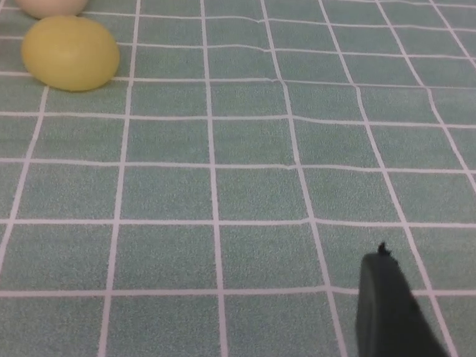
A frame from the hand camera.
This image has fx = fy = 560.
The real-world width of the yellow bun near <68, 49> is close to 5.6 cm.
